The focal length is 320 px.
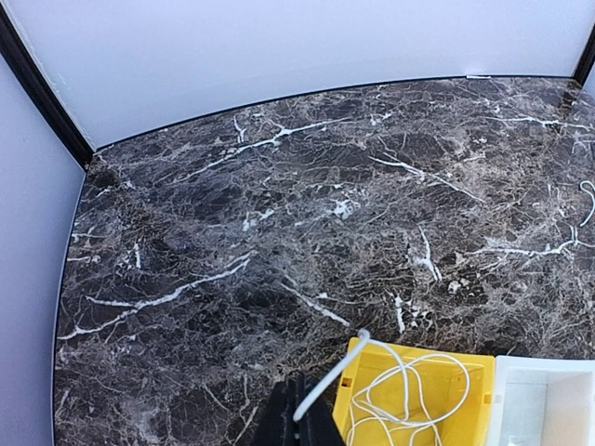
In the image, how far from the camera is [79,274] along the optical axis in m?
0.37

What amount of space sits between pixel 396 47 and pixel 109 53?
0.49 metres

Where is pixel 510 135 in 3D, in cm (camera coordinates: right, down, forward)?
(36.2, -14.6, 42.3)

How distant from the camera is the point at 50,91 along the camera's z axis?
1.362ft

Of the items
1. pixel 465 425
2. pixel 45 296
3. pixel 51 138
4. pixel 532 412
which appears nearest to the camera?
pixel 465 425

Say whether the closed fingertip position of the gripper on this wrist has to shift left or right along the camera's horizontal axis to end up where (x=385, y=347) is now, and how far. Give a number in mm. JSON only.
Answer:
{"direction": "right", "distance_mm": 67}

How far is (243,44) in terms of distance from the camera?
1.468 ft

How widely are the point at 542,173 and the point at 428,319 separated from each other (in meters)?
0.31

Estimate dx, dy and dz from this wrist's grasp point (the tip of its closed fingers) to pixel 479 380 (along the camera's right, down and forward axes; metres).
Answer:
(0.143, 0.066, 0.102)

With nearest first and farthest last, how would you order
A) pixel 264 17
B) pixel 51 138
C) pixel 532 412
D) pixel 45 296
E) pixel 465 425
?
1. pixel 465 425
2. pixel 532 412
3. pixel 45 296
4. pixel 264 17
5. pixel 51 138

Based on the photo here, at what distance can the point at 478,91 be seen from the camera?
0.49 meters

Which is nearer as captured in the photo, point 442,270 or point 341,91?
point 442,270

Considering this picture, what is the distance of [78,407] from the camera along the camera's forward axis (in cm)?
27.4

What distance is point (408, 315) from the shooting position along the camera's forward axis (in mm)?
302

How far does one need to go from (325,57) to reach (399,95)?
0.461ft

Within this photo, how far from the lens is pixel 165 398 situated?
0.28 meters

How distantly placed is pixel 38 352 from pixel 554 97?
1015 millimetres

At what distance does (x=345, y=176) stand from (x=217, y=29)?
0.30 m

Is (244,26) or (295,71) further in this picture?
(295,71)

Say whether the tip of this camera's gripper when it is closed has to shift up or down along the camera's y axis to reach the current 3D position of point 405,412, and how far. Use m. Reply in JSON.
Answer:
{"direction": "down", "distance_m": 0.117}

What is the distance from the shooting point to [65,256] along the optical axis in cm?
41.9

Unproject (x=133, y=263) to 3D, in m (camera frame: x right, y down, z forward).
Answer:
(-0.200, 0.050, 0.373)

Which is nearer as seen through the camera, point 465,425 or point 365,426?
point 465,425

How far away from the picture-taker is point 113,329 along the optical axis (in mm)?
326

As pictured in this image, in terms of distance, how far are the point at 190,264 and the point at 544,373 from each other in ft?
1.27

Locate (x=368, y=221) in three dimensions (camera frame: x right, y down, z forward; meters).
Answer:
(0.092, -0.003, 0.367)

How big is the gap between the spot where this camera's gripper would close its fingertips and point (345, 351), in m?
0.22
